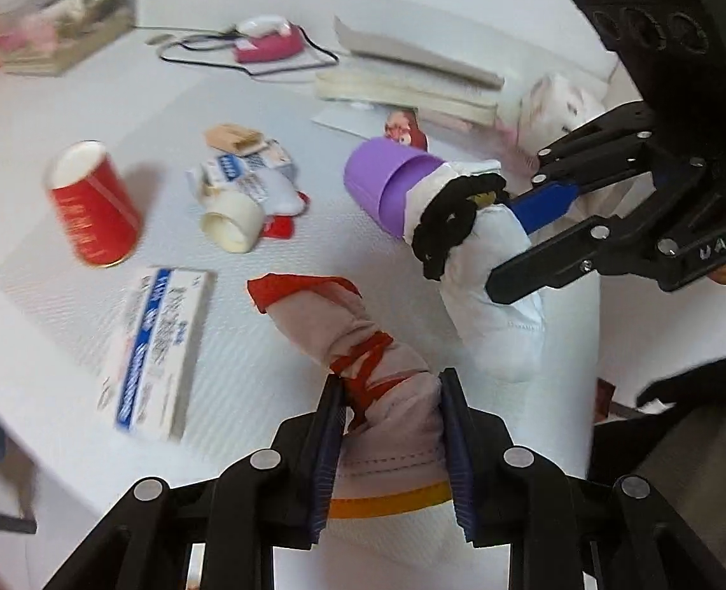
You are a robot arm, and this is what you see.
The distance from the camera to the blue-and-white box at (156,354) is 21.2 centimetres.
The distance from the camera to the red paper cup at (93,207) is 22.0 centimetres.
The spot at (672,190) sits 10.7 centimetres from the camera.
